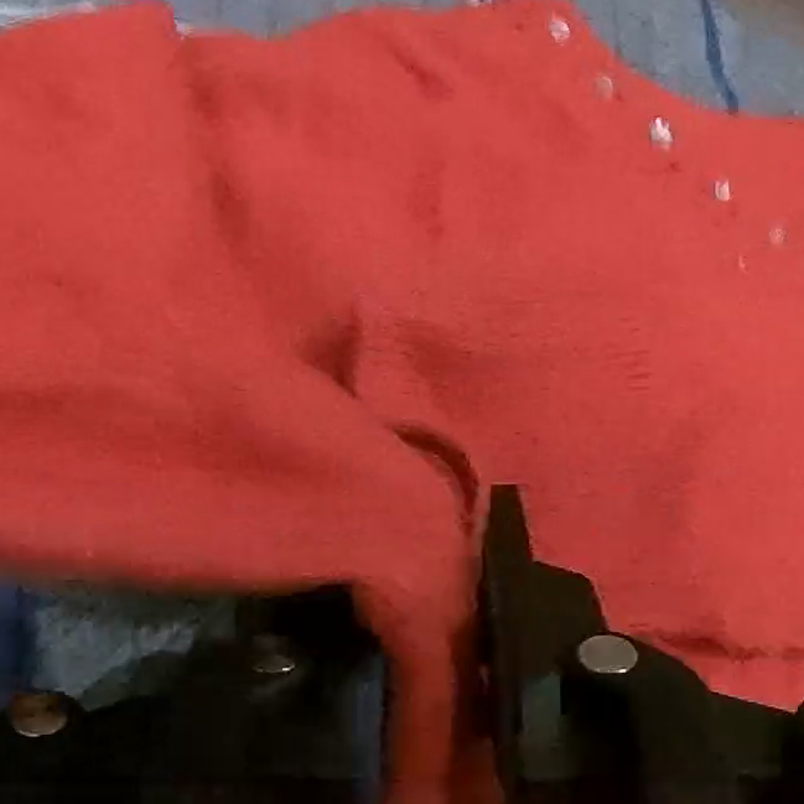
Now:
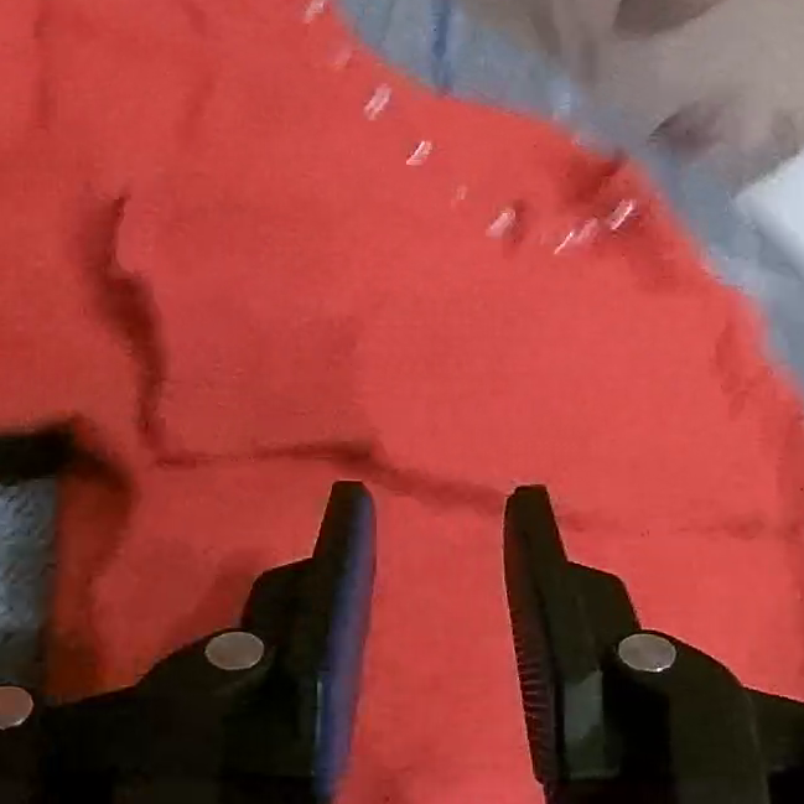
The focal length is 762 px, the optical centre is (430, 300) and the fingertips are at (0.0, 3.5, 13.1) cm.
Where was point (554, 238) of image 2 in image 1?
out of view
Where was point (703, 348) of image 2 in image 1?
out of view
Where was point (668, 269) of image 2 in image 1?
out of view
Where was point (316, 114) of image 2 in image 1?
[590, 160]
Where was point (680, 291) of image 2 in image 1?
out of view
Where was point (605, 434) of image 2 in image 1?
out of view
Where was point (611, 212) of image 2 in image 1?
out of view
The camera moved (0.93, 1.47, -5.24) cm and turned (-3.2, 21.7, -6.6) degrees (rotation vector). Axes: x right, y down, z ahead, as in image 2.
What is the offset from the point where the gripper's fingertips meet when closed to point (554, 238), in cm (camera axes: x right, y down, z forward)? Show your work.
Match in image 1: out of view, so can't triangulate
Estimated depth ≈ 31.4 cm
Right of the camera = (x - centre x) * depth / focal length = (554 - 430) * 31.4 / 762 = 5.1 cm
Down from the camera = (y - centre y) * depth / focal length = (238 - 300) * 31.4 / 762 = -2.6 cm
From the fingertips = (right, down, depth) - fingertips = (5.1, -2.6, 31.4) - (0.0, 3.5, 13.1) = (5.1, -6.1, 18.3) cm
Is that point where the fingertips would close? no
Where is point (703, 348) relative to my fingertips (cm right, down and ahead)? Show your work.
Match in image 1: out of view, so can't triangulate
Estimated depth ≈ 34.6 cm
Right of the camera ≈ 13.0 cm
Down from the camera ≈ 2.3 cm
From the fingertips = (right, down, depth) - fingertips = (13.0, 2.3, 34.6) - (0.0, 3.5, 13.1) = (13.0, -1.2, 21.5) cm
Is that point where the fingertips would close? no
